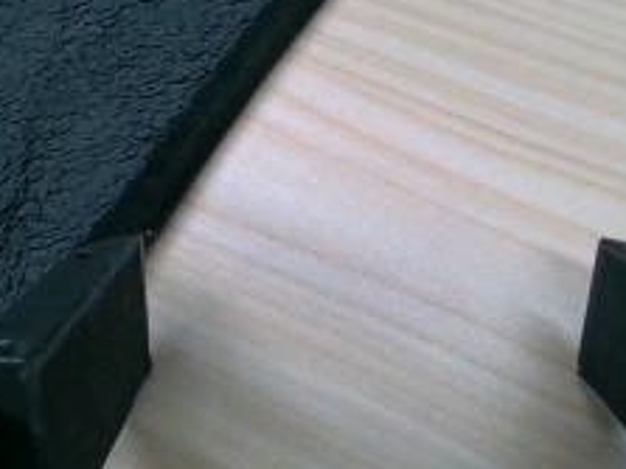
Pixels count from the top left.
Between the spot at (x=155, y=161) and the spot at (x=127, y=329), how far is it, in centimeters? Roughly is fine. 5 cm.
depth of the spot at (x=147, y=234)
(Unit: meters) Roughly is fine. 0.12 m.
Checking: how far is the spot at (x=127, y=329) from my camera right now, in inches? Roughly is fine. 3 in.
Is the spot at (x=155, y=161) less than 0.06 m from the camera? No.
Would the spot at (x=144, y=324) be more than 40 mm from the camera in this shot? Yes.
